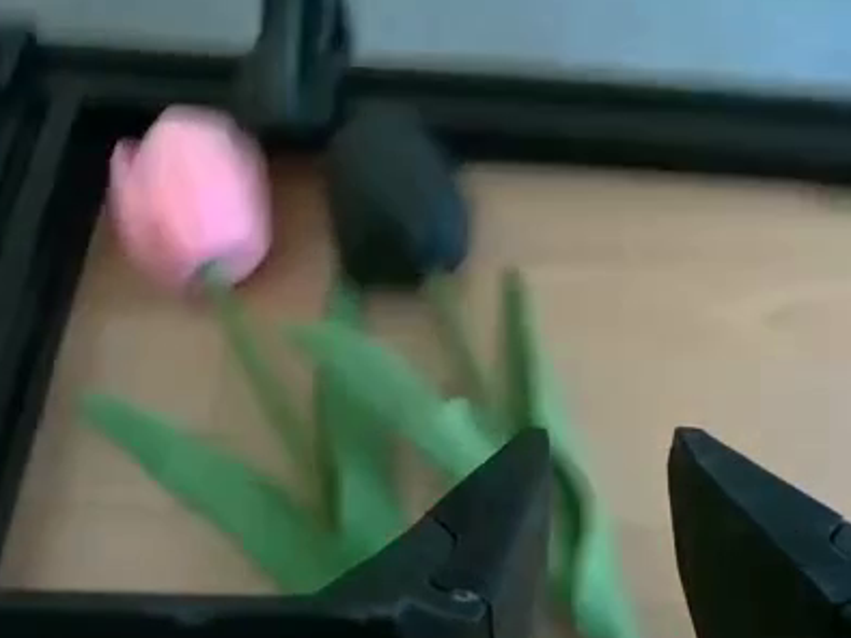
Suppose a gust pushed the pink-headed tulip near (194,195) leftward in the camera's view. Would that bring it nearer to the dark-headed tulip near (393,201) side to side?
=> no
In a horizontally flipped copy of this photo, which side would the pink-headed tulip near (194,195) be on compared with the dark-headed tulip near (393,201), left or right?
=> right
